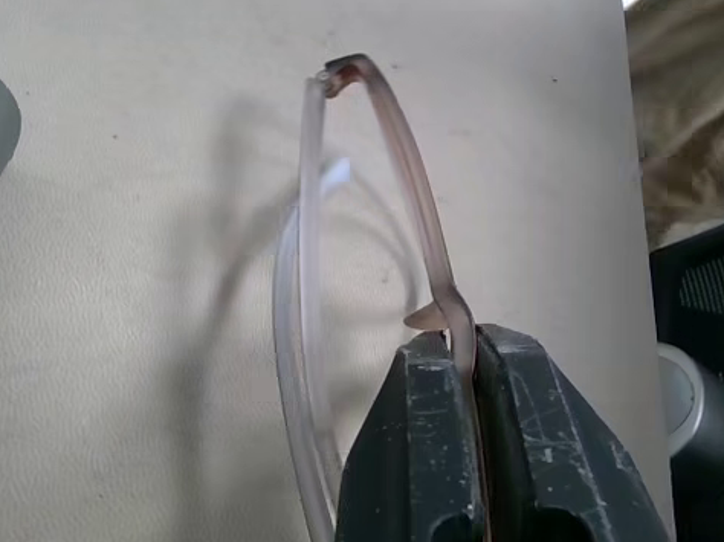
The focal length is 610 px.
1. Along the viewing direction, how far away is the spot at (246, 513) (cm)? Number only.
10
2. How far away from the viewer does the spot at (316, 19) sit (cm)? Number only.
17
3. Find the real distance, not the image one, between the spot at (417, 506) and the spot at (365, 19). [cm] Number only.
16
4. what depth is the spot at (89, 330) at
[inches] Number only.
4
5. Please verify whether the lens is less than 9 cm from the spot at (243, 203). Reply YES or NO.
NO
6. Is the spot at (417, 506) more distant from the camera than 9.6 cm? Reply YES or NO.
NO
